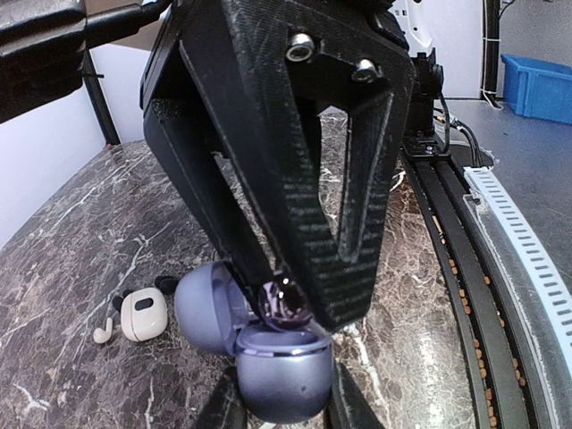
- point (114, 148) z-depth: 0.709 m.
- depth at point (453, 392): 0.163 m.
- point (491, 408) / point (512, 403) distance: 0.016 m.
- dist point (114, 148) to point (453, 392): 0.827 m.
- foreground pick, point (155, 344) vs point (512, 403): Point (512, 403).
